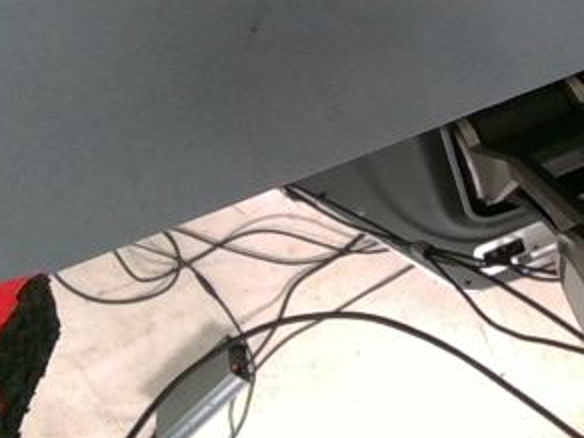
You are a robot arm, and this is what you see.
What is the depth value of pixel (391, 383)?
Answer:
1.75 m
Looking at this photo, what's the depth of pixel (99, 91)?
Answer:
0.28 m
the depth at pixel (281, 385)?
Answer:
1.71 m
Distance of pixel (99, 391) from the lens?
Answer:
1.65 m
I want to know how far pixel (507, 433) is from the camera.
Answer:
1.90 m
Which is closer: pixel (127, 285), pixel (361, 397)?
Answer:
pixel (127, 285)
Pixel (391, 383) is how far from pixel (127, 285)?
Answer:
0.62 m
